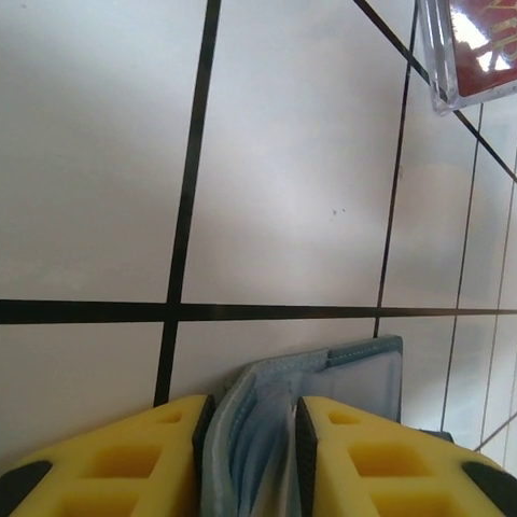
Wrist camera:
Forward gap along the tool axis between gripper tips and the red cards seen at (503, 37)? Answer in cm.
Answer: 12.3
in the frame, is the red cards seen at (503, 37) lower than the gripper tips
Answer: no
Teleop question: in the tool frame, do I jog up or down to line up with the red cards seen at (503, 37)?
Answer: up
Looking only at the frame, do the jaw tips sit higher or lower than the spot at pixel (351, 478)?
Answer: higher
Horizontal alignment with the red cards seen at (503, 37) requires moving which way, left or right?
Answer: right
